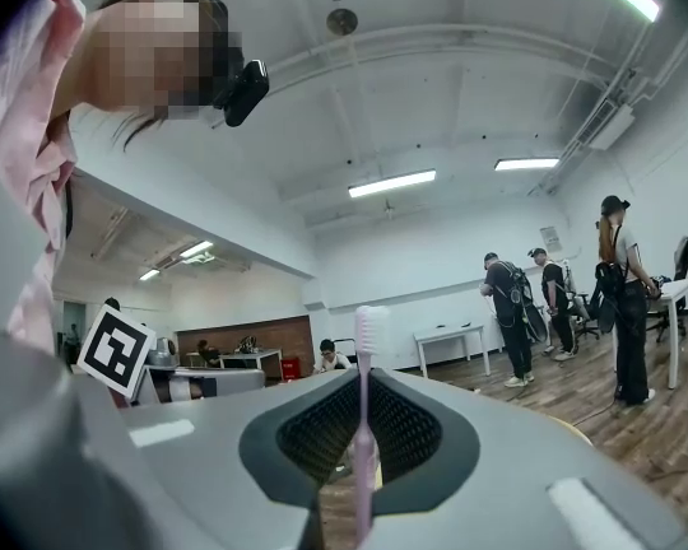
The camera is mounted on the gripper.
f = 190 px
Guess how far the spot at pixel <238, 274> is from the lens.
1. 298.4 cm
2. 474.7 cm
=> 2. 474.7 cm
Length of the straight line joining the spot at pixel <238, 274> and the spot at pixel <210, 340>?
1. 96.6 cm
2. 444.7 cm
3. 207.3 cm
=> 3. 207.3 cm
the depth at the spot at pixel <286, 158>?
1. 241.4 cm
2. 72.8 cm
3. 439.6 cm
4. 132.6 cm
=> 1. 241.4 cm
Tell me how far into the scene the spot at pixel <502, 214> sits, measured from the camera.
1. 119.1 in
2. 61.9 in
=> 1. 119.1 in
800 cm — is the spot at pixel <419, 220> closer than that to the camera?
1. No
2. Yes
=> 2. Yes
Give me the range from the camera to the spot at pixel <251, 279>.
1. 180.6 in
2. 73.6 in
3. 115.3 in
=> 1. 180.6 in
